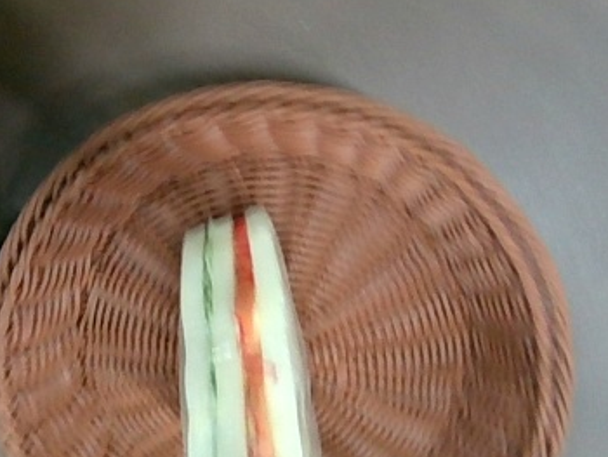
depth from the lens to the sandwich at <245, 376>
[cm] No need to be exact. 29 cm.
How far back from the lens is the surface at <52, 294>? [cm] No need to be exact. 35 cm.
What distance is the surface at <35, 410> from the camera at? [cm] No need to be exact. 35 cm.
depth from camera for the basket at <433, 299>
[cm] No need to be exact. 37 cm.
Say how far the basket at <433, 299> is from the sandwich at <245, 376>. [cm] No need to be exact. 12 cm.
